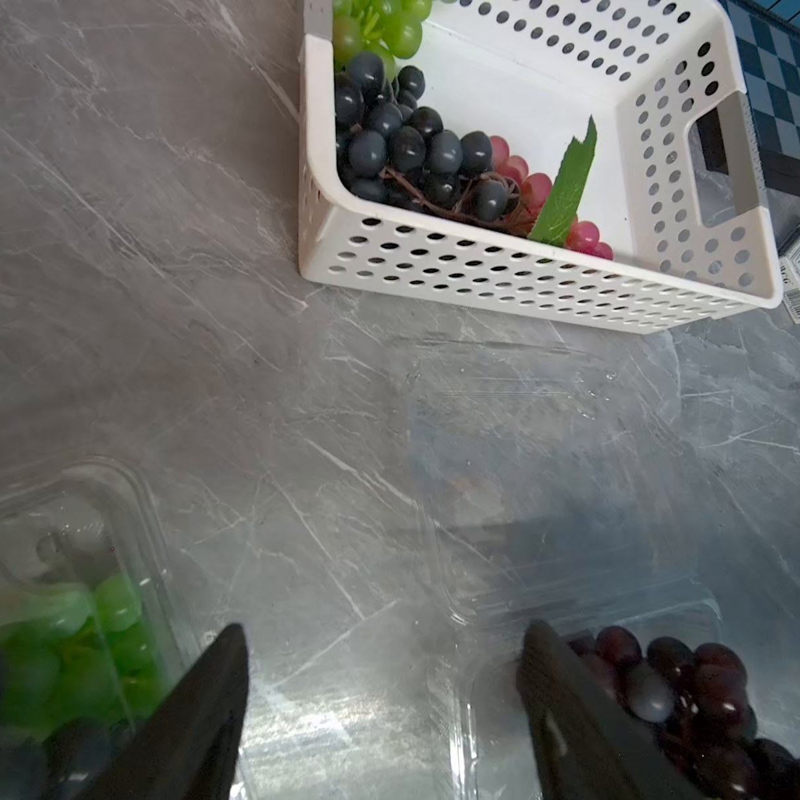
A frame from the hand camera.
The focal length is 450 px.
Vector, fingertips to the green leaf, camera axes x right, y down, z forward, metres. (0.084, -0.132, 0.128)
